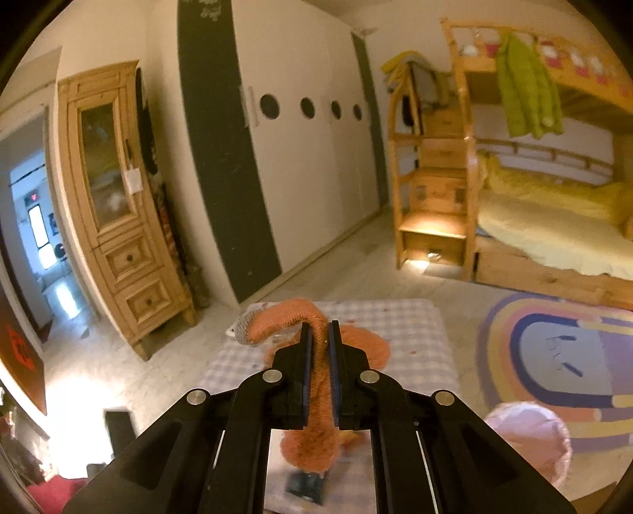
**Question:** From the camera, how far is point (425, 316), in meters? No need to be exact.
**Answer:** 0.48 meters.

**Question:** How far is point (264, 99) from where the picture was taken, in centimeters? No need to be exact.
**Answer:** 116 centimeters.

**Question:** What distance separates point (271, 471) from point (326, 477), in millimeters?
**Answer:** 75 millimeters.

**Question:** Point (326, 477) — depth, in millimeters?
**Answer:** 228 millimeters.

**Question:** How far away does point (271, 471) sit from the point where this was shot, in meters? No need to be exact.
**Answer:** 0.24 meters.

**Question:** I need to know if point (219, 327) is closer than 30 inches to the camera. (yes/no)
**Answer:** No.

